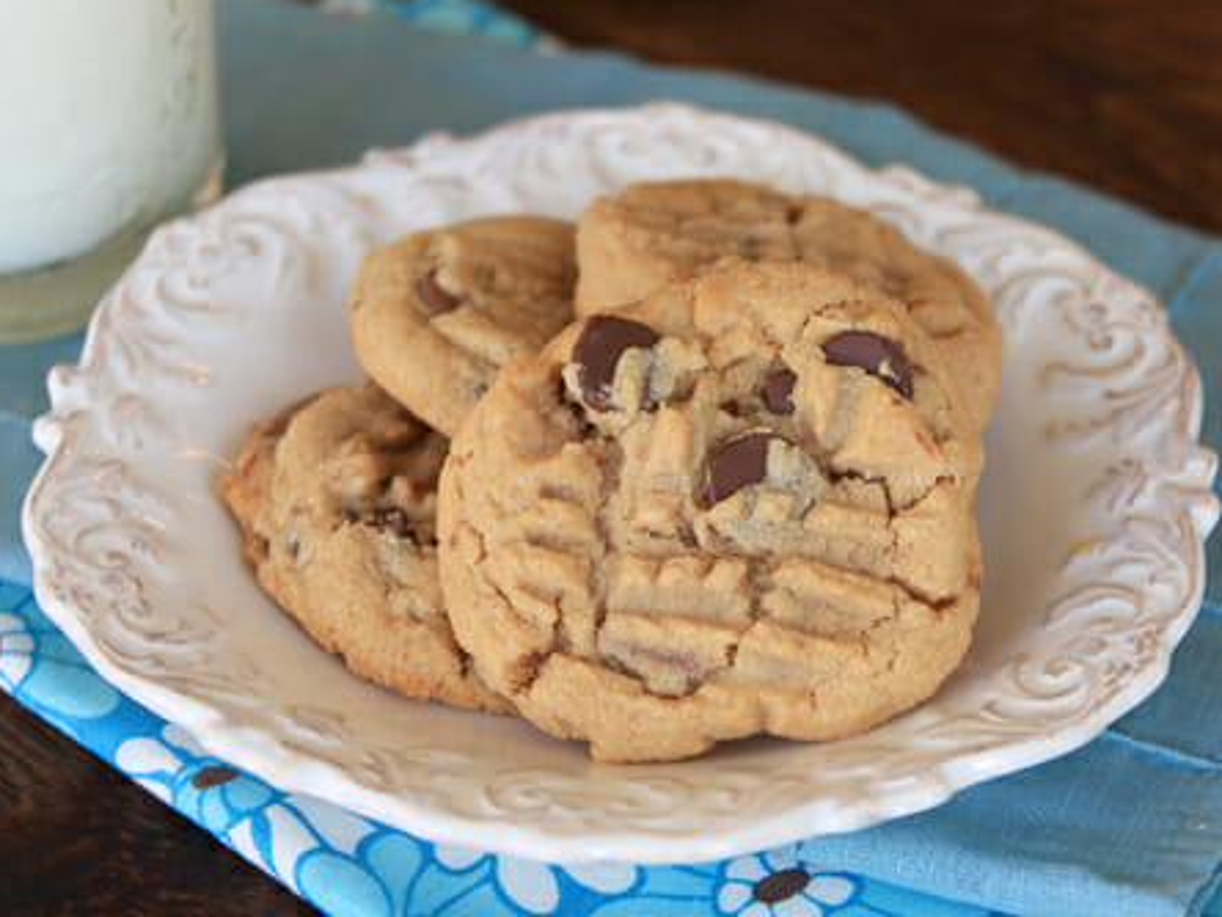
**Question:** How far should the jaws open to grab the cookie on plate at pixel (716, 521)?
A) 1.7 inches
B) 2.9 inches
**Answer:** B

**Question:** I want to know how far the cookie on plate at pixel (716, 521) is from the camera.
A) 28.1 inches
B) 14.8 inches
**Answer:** B

